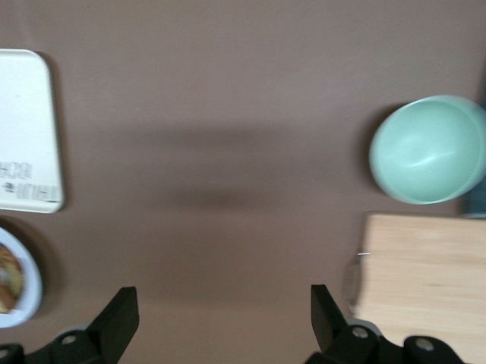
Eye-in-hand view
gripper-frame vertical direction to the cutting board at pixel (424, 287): down
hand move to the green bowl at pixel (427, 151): 26.3cm to the right, then 7.6cm up, then 24.2cm forward
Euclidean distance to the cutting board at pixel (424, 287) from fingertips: 41.2cm
